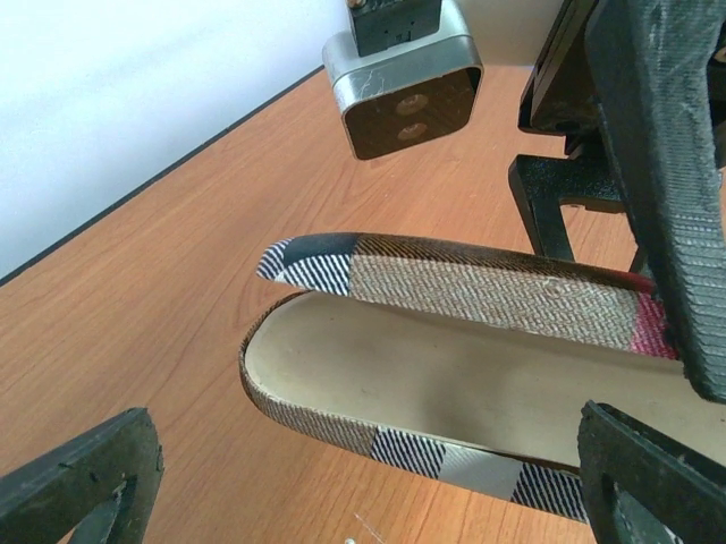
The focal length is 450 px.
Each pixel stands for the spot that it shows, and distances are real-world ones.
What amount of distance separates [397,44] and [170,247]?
1.071ft

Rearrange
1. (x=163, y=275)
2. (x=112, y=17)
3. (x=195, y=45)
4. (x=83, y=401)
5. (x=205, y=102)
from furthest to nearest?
(x=205, y=102)
(x=195, y=45)
(x=112, y=17)
(x=163, y=275)
(x=83, y=401)

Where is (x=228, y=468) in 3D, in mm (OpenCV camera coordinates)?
(-75, 113, 255)

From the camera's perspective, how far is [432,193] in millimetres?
444

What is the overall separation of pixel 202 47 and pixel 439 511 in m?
0.54

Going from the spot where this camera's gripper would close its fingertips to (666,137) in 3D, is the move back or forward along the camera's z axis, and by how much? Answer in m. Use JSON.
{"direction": "back", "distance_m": 0.017}

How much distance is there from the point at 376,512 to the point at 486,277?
0.641ft

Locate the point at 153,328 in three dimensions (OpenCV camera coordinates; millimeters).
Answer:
(-152, 41, 328)

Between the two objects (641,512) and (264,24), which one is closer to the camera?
(641,512)

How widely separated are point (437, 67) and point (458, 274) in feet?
0.21

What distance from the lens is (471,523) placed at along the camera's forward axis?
0.23 m

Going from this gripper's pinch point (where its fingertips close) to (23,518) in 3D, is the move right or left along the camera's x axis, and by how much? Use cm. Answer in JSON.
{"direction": "left", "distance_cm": 4.7}

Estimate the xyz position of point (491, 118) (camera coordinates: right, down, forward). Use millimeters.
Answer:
(166, -195, 555)

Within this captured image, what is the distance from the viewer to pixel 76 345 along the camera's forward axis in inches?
12.50

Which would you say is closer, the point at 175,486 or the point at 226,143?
the point at 175,486

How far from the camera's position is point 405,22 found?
0.12 m

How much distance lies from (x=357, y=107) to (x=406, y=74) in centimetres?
1.6

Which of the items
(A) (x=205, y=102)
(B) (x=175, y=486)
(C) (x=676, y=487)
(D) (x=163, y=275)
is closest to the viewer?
(C) (x=676, y=487)

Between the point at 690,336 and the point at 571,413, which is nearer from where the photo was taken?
the point at 690,336

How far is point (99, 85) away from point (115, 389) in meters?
0.31

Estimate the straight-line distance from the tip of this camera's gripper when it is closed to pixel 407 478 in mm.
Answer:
177

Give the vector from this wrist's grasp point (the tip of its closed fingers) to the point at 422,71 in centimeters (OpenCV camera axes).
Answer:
(1.6, -9.1, 2.8)

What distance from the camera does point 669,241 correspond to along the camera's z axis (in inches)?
3.17

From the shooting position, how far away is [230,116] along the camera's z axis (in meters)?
0.60

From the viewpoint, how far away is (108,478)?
7.8cm

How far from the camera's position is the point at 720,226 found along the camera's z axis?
7.9 cm

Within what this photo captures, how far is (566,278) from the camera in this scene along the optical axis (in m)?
0.09
